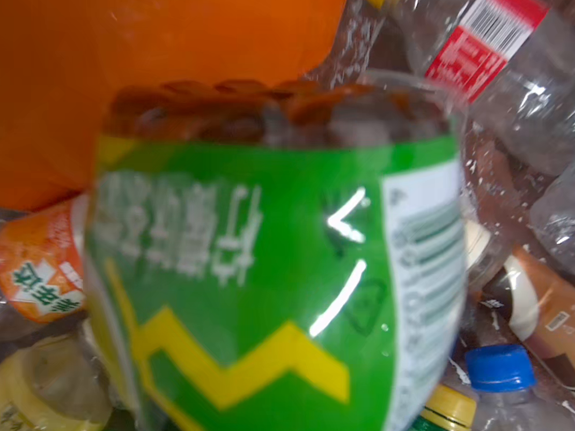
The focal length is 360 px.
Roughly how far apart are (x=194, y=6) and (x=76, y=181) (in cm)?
10.9

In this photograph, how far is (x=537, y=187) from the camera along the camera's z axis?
0.241 meters

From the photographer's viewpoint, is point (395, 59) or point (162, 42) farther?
point (395, 59)

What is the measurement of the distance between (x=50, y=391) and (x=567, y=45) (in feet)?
0.996

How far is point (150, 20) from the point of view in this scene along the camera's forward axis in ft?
0.433

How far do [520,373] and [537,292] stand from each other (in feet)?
0.128

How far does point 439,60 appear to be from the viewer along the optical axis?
8.21 inches

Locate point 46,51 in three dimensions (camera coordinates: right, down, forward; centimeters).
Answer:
(-7.8, -5.0, 11.6)

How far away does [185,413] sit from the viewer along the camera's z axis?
0.175 feet

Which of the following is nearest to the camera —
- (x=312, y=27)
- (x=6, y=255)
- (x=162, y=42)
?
(x=162, y=42)

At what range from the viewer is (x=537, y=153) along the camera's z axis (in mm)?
212

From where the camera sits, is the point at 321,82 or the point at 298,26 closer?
the point at 298,26

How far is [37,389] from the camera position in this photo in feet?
0.535

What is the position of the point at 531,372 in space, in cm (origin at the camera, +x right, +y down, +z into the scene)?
(12.4, 7.6, 18.7)

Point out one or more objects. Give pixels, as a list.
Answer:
- green-labelled plastic bottle (258, 276)

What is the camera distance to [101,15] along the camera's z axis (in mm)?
118

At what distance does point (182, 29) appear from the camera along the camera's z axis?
146mm

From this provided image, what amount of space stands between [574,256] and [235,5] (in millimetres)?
214
